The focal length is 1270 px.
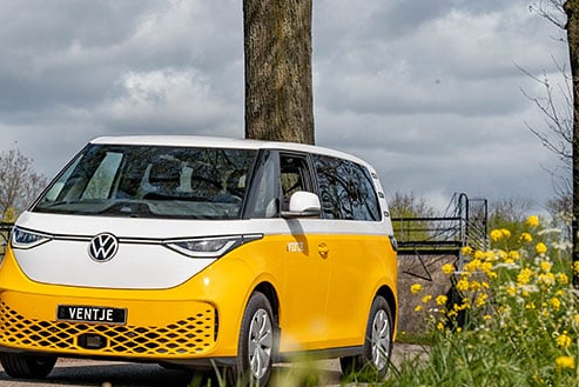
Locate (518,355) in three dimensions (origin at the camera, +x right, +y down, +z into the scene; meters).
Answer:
(1.21, 0.86, 6.90)

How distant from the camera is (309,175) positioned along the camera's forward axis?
10630 millimetres

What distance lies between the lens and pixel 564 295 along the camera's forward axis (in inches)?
362

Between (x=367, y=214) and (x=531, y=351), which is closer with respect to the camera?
(x=531, y=351)

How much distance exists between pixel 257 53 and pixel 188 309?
19.5 ft

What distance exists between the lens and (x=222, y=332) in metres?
8.87

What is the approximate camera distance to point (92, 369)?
11119 millimetres

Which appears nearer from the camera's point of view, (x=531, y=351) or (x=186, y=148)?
(x=531, y=351)

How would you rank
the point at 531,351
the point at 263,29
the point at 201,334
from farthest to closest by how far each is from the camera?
the point at 263,29 > the point at 201,334 > the point at 531,351

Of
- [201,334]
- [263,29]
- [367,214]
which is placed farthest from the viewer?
[263,29]

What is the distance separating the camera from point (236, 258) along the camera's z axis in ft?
29.8

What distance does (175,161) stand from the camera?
9880mm

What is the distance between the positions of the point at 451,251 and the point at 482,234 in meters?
1.13

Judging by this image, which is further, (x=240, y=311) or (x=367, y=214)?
(x=367, y=214)

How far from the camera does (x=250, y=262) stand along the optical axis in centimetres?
918

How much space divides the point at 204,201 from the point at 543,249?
8.41 feet

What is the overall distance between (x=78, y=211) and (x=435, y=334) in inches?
129

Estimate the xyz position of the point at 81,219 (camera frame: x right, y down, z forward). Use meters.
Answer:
(-1.53, 0.19, 9.25)

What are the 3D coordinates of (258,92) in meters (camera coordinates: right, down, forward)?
(-0.34, -1.13, 14.23)

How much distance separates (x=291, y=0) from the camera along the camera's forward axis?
1430 cm

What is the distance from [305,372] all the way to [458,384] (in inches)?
84.5

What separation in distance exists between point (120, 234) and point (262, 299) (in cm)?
117

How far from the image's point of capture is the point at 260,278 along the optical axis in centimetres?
928
